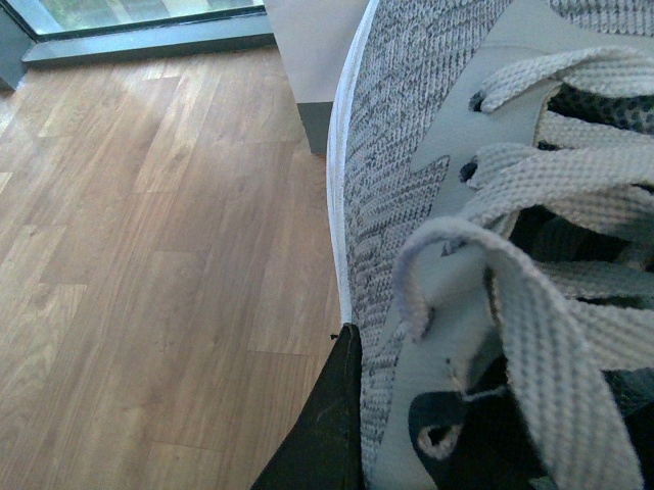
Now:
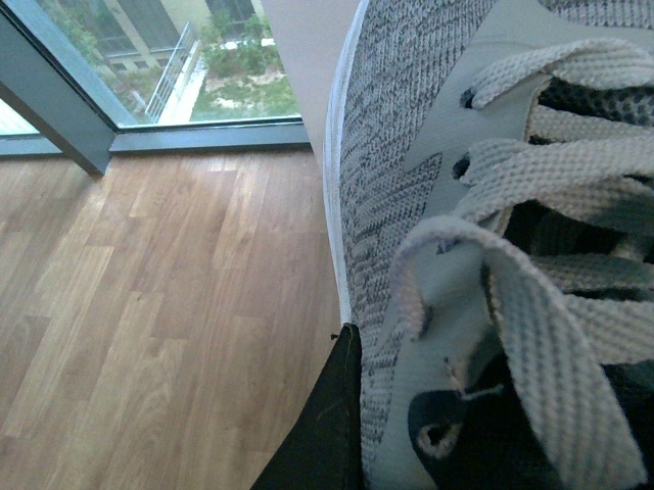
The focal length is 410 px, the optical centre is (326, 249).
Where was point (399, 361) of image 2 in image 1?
on the gripper
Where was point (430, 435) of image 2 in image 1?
on the gripper
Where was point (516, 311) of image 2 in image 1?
moved
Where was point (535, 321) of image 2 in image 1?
moved
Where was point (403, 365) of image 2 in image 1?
on the gripper
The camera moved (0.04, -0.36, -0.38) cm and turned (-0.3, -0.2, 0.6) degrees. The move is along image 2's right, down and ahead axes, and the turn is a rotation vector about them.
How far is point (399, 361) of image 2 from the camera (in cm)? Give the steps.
In image 1: it moves with the camera, so can't triangulate
Depth ~ 7.1 cm
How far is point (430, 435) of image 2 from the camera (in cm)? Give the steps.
In image 1: it moves with the camera, so can't triangulate
Depth ~ 6.3 cm
